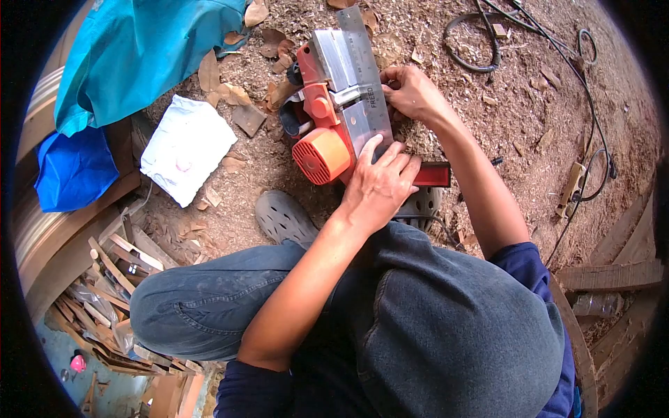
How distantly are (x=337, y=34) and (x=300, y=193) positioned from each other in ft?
1.09

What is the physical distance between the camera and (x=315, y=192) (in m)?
0.47

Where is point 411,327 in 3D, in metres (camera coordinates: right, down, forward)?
(0.044, 0.075, 0.115)

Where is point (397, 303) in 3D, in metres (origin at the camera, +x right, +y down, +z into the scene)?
(0.042, 0.072, 0.148)

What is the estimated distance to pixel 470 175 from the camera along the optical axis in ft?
0.85

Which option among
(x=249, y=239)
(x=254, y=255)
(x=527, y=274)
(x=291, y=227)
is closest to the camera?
(x=527, y=274)

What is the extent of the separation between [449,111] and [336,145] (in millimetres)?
166

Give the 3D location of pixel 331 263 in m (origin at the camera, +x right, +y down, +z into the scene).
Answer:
(-0.014, 0.072, 0.278)

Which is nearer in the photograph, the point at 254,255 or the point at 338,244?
the point at 338,244

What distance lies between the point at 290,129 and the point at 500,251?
1.178 feet

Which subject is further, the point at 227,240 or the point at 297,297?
the point at 227,240

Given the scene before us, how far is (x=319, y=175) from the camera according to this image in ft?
0.96

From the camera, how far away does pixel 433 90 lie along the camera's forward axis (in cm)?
25.1

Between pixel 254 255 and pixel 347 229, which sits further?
pixel 254 255

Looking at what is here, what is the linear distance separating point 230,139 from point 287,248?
0.871 feet

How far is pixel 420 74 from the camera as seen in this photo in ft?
0.84

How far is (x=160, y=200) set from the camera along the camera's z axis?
0.55 meters

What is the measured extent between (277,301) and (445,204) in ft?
1.27

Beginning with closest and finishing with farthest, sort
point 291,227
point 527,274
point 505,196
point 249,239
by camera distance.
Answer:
point 527,274
point 505,196
point 291,227
point 249,239

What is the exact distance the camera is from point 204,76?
1.016ft

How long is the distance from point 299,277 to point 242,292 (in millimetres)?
122

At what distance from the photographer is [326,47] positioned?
21.8 centimetres

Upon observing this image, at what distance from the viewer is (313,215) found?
489mm
